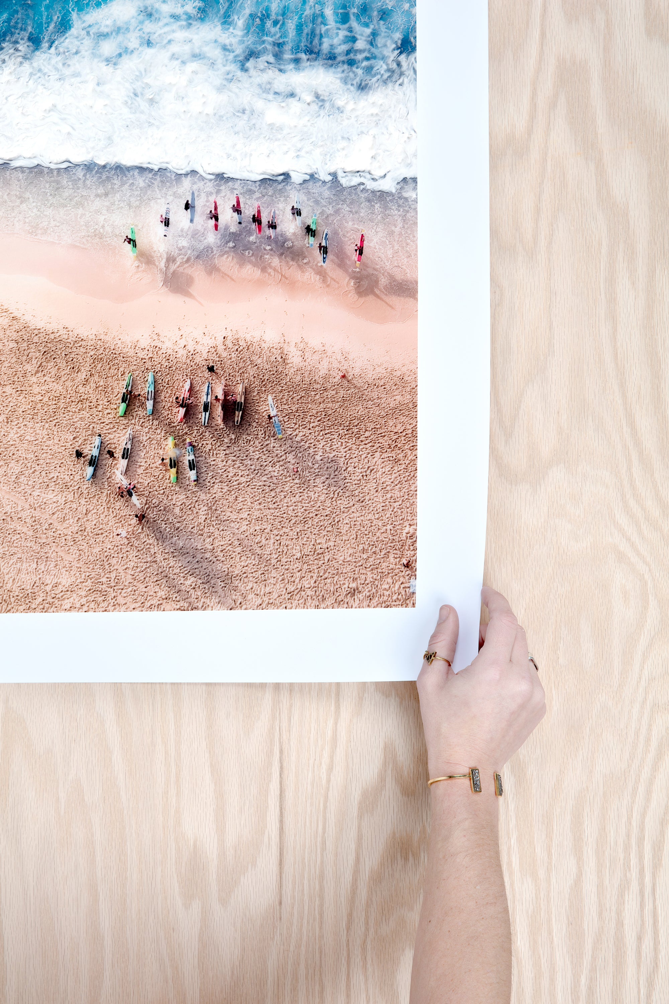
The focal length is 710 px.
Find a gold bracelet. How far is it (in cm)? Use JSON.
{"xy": [472, 780], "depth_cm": 59.5}
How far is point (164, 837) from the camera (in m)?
0.667
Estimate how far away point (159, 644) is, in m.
0.659
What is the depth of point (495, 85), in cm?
66.8
